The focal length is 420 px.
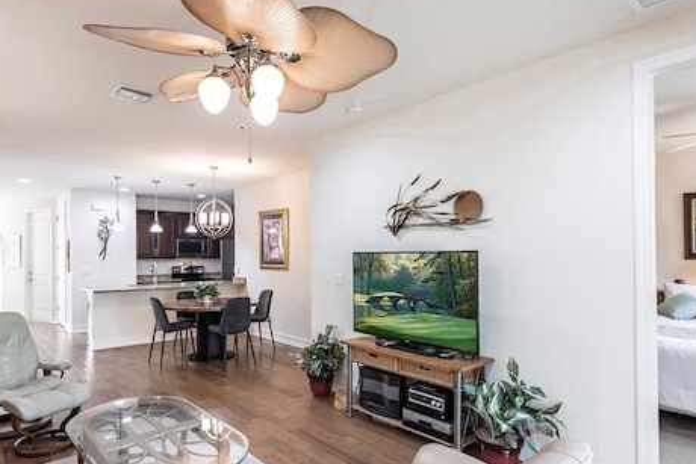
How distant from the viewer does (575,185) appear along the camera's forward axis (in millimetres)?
2774

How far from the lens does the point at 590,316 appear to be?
265cm

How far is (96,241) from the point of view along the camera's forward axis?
787 cm

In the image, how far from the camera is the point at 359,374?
3750 mm

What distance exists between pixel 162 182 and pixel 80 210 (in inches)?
78.0

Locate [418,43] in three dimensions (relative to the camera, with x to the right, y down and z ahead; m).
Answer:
(0.41, -1.13, 2.64)

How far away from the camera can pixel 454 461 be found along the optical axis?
167 centimetres

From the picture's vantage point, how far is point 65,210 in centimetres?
787

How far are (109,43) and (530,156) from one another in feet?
9.12

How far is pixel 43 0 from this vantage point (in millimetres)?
2068

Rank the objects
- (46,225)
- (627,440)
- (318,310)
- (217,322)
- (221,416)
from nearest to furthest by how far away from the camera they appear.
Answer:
(627,440)
(221,416)
(318,310)
(217,322)
(46,225)

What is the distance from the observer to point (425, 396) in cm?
304

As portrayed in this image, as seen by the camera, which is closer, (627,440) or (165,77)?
(627,440)

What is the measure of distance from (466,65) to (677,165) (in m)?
4.08

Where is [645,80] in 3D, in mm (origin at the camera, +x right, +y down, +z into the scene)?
(1675, -847, 2532)

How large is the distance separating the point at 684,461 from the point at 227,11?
3.79 metres

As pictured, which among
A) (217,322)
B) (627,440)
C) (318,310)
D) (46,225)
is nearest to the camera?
(627,440)

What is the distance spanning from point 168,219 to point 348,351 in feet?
21.9

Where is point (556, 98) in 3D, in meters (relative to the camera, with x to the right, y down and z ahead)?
(1.35, -0.86, 2.88)

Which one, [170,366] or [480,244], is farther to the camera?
[170,366]

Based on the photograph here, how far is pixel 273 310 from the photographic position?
7.08 m

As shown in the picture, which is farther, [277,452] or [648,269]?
[277,452]

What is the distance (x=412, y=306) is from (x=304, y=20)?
236cm
